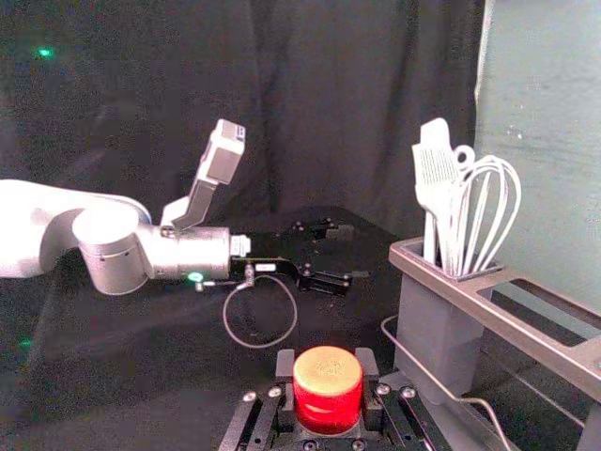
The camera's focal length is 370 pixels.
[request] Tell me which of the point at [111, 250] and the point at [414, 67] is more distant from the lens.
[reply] point at [414, 67]
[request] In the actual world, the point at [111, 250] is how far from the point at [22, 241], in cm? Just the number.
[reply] 8.2
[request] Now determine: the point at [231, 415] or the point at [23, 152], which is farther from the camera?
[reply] point at [23, 152]
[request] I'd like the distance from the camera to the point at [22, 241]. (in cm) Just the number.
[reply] 34.6
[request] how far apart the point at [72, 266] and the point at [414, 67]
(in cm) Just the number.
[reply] 79.0
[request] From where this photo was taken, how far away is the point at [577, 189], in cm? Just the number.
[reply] 68.6
